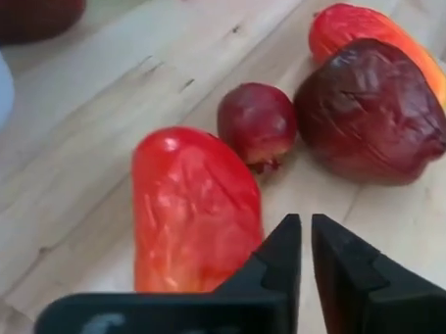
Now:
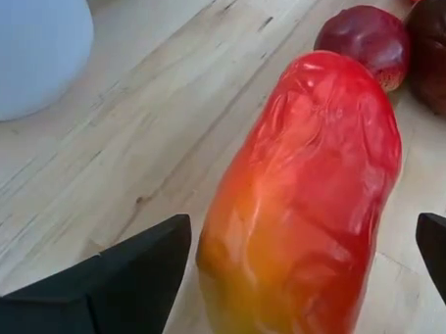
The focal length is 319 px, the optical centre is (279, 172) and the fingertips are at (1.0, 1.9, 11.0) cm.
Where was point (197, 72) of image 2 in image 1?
[116, 130]
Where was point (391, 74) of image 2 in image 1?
[275, 141]
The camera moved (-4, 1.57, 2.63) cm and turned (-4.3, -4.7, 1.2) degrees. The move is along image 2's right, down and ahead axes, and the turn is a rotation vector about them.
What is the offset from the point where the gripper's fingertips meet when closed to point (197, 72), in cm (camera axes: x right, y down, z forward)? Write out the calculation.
In image 1: (116, 130)
Lens distortion: small
Without the rotation = (116, 130) rotated by (4.3, 4.7, -1.2) degrees = (145, 110)
Parallax in x = 145 − 197 = -52 px
Pixels from centre = 145 − 279 = -134 px
Depth = (focal length × move right − pixels from centre × move ahead) ÷ parallax = (319 × (-4) − (-134) × 2.63) ÷ (-52) = (-1276 − (-352.42)) ÷ (-52) = -923.58 ÷ (-52) = 17.8 cm
Right of the camera = (x − centre x) × depth ÷ focal length = (197 − 279) × 17.8 ÷ 319 = -4.6 cm
Down from the camera = (y − centre y) × depth ÷ focal length = (72 − 172) × 17.8 ÷ 319 = -5.6 cm
Offset = (right, down, depth) − fingertips = (-4.6, -5.6, 17.8) − (1.0, 1.9, 11.0) = (-5.6, -7.5, 6.8) cm
Would closing now pinch that exact spot? no
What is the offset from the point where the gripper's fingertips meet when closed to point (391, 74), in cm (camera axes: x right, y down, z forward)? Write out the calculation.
In image 1: (275, 141)
Lens distortion: small
Without the rotation = (275, 141) rotated by (4.3, 4.7, -1.2) degrees = (300, 116)
Parallax in x = 300 − 391 = -91 px
Pixels from centre = 300 − 279 = 21 px
Depth = (focal length × move right − pixels from centre × move ahead) ÷ parallax = (319 × (-4) − 21 × 2.63) ÷ (-91) = (-1276 − 55.23) ÷ (-91) = -1331.23 ÷ (-91) = 14.6 cm
Right of the camera = (x − centre x) × depth ÷ focal length = (391 − 279) × 14.6 ÷ 319 = 5.1 cm
Down from the camera = (y − centre y) × depth ÷ focal length = (74 − 172) × 14.6 ÷ 319 = -4.5 cm
Offset = (right, down, depth) − fingertips = (5.1, -4.5, 14.6) − (1.0, 1.9, 11.0) = (4.1, -6.4, 3.6) cm
Would closing now pinch that exact spot? no
